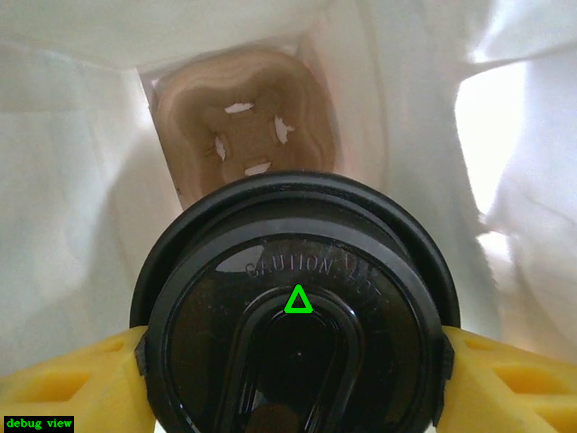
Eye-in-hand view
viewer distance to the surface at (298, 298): 8.1 cm
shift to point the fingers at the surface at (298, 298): 0.1 cm to the right and 2.0 cm up
